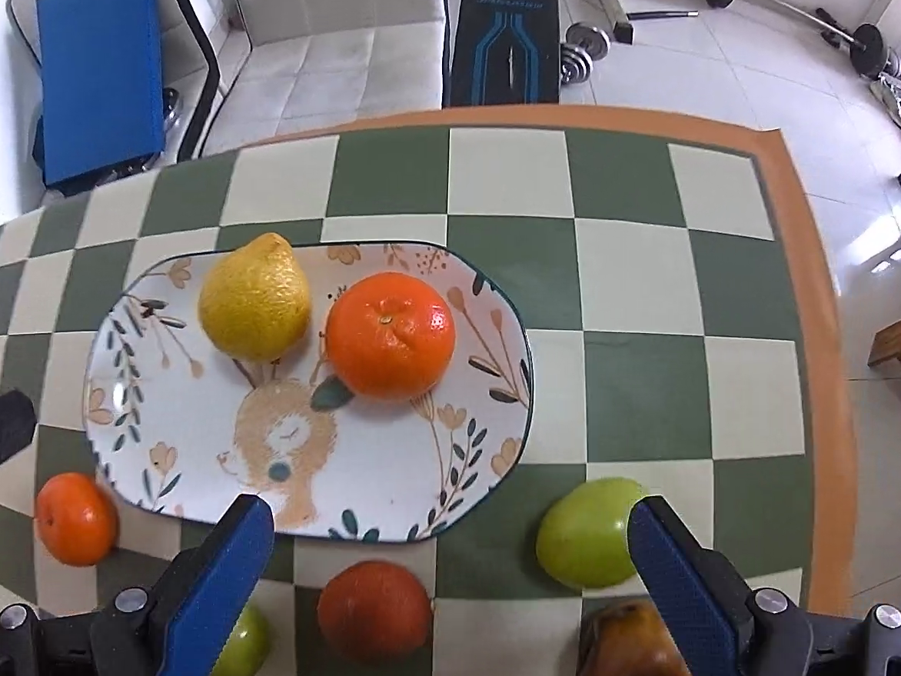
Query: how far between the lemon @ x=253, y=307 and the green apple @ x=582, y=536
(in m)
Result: around 0.184 meters
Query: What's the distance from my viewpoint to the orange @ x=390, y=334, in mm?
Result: around 208 millimeters
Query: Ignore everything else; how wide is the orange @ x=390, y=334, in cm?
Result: around 6.0 centimeters
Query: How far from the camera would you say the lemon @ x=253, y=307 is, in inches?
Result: around 8.2 inches
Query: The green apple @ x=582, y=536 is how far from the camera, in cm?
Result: around 19.6 centimeters
